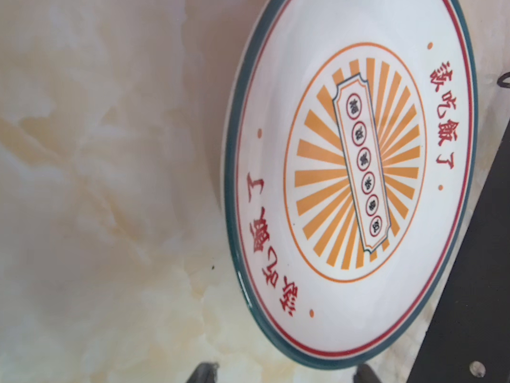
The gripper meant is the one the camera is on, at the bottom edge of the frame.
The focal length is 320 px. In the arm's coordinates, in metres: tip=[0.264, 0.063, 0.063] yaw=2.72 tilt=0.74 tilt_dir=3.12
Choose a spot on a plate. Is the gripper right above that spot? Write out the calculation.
Plate: at (352, 115)
Where the gripper would land: (201, 306)
Offset right in the picture ≈ 0.086 m
Offset up in the picture ≈ 0.075 m
Picture right, in the arm's axes = (cos(yaw), sin(yaw)) = (cos(2.72), sin(2.72)) = (-0.912, 0.409)
Picture up, in the arm's axes = (-sin(yaw), cos(yaw)) = (-0.409, -0.912)
Move = offset right * picture right + offset up * picture up = 0.086 * (-0.912, 0.409) + 0.075 * (-0.409, -0.912) = (-0.109, -0.033) m
New position = tip + move = (0.264, 0.063) + (-0.109, -0.033) = (0.155, 0.030) m
Length of the move = sqrt((-0.109)^2 + (-0.033)^2) = 0.114 m
Lined up (within 0.02 m)? 0.114 >= 0.02, so no
